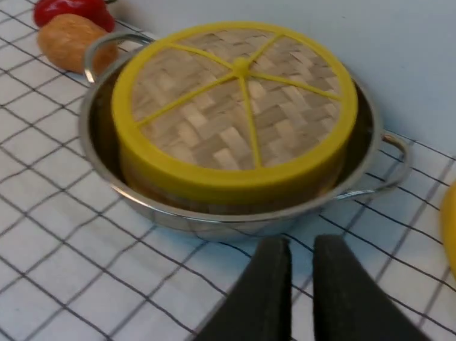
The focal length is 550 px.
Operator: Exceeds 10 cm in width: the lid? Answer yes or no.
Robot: Yes
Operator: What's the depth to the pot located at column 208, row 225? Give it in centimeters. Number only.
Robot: 42.9
